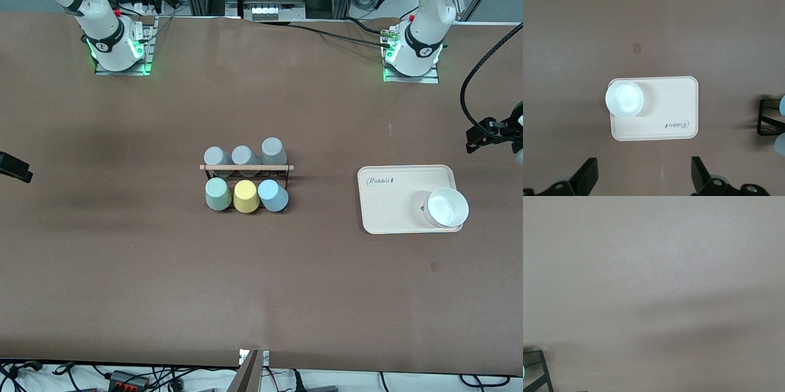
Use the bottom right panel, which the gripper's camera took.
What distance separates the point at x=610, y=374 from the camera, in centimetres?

58.1 centimetres

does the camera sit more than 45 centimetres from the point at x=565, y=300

yes

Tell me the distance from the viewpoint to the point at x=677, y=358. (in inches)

21.9 inches

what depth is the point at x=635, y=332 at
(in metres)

0.564 metres

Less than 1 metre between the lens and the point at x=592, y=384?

yes

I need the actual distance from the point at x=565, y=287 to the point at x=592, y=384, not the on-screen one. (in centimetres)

23.3 centimetres

